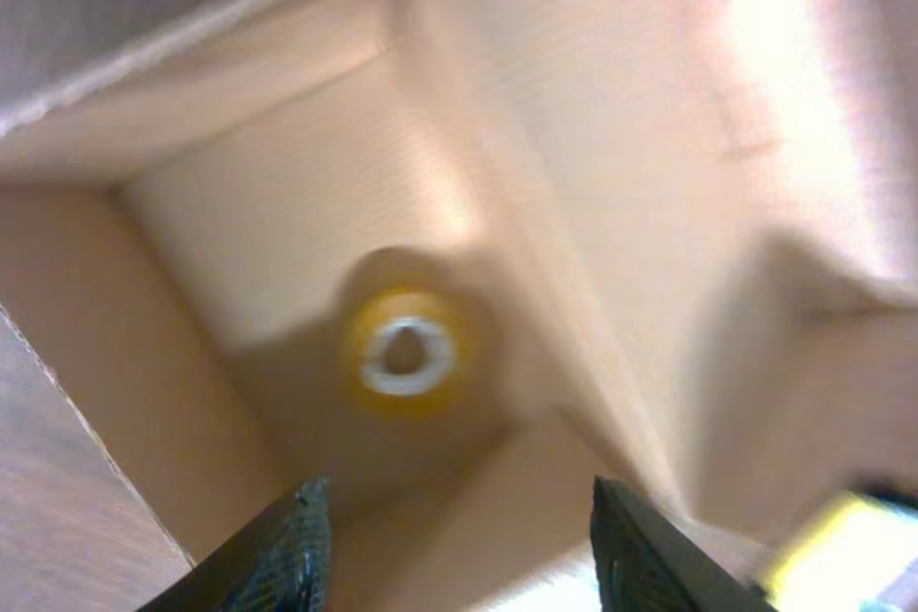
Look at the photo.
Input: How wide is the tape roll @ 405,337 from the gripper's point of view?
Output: approximately 5.5 centimetres
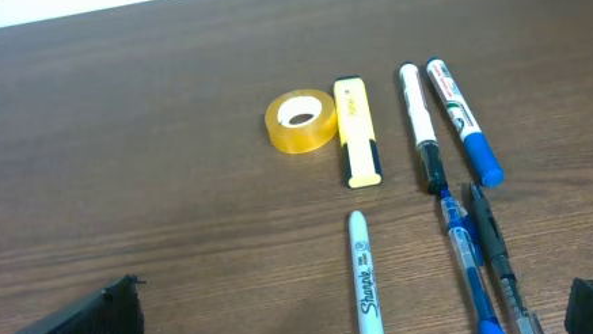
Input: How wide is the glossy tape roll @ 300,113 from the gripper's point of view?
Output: approximately 5.5 centimetres
